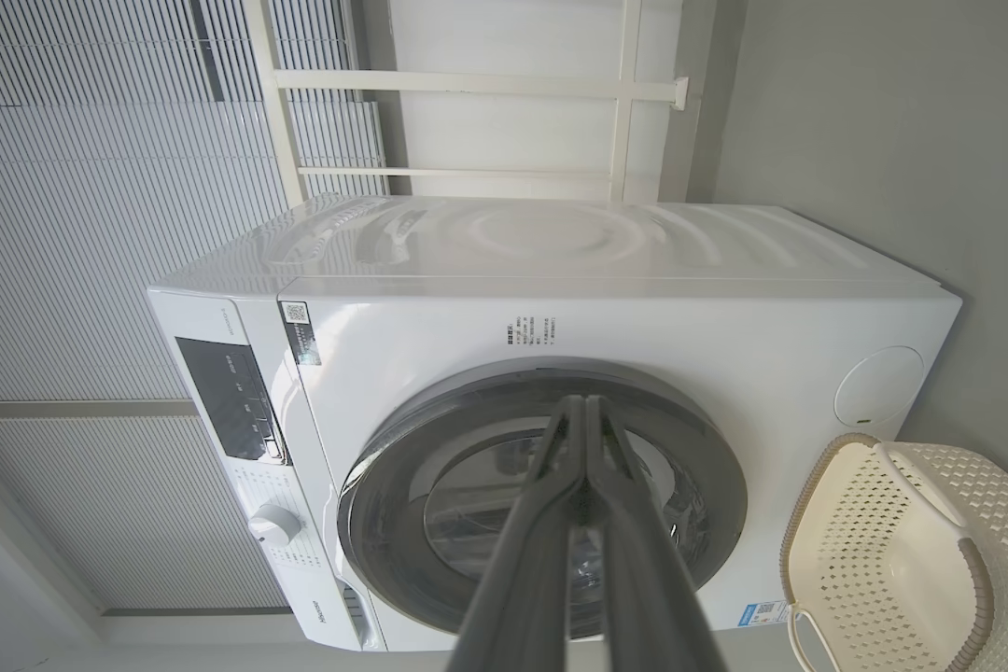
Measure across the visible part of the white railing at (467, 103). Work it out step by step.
Real span: about 90.8 cm
Opposite edges: (264, 103), (684, 103)
Span in the image = 684 - 264 = 420 px
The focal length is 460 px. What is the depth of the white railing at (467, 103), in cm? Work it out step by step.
Depth = focal length * real span / span in the image = 460 * 90.8 / 420 = 99.4 cm
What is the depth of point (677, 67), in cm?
105.9
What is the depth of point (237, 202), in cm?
111.3
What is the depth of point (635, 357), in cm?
44.8
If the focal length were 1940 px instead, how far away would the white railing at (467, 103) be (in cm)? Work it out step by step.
Depth = focal length * real span / span in the image = 1940 * 90.8 / 420 = 419.4 cm
